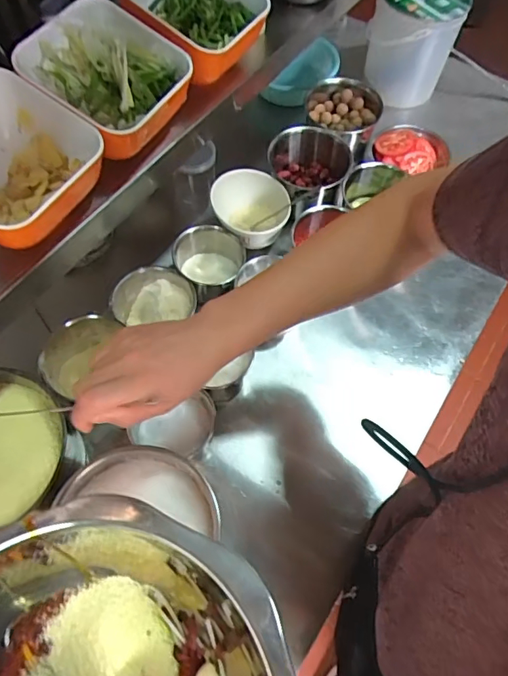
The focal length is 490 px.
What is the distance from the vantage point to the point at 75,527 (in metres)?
0.431

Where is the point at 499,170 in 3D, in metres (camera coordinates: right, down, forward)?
(0.162, -0.111, 0.317)

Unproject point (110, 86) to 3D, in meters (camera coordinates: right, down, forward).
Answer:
(-0.168, -0.295, 0.564)

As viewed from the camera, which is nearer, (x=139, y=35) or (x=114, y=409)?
(x=114, y=409)

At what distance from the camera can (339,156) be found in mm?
945

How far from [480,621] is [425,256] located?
30.6cm

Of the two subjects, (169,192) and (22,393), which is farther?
(169,192)

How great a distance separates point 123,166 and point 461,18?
0.775 meters

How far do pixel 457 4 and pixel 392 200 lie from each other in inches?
29.12

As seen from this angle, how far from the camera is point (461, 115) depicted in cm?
110.2

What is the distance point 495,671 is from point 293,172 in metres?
0.856

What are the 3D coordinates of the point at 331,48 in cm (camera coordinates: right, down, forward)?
(16.6, -61.8, 102.2)

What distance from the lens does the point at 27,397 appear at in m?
0.676

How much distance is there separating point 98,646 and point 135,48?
0.635 meters

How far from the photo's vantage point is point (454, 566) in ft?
1.100

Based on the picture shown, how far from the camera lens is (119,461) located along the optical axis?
624 mm

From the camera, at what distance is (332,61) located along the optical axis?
1.035 metres

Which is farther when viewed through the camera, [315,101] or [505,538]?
[315,101]

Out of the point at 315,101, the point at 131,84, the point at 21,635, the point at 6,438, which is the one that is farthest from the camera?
the point at 315,101

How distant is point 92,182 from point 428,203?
1.152ft

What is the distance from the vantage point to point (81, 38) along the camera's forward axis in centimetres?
56.3

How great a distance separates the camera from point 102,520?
430 mm

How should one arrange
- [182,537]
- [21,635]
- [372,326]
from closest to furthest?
[182,537] < [21,635] < [372,326]
